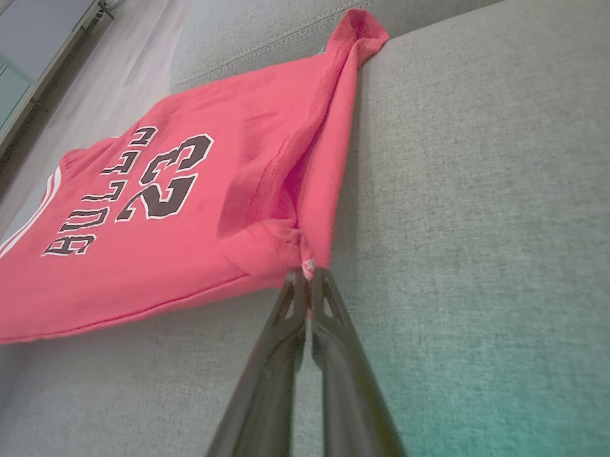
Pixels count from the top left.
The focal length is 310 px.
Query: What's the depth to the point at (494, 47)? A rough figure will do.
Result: 19 centimeters
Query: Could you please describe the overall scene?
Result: A pinkish-red garment with dark lettering, the number 23 and white stripes lies across a grey fabric surface that resembles a sofa. The dark jaws of a gripper reach in from the bottom of the view and meet the edge of the garment. A light wood-look floor and part of a pale piece of furniture are visible in the upper left.
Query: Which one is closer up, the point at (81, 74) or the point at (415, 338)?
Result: the point at (415, 338)
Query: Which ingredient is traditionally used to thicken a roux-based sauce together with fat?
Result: Flour.
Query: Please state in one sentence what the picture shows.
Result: The picture shows a gripper holding the edge of a pinkish-red jersey that is draped over a grey upholstered surface.
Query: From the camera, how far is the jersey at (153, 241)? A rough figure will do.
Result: 21 centimeters
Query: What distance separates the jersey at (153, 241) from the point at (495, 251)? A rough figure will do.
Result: 20 centimeters
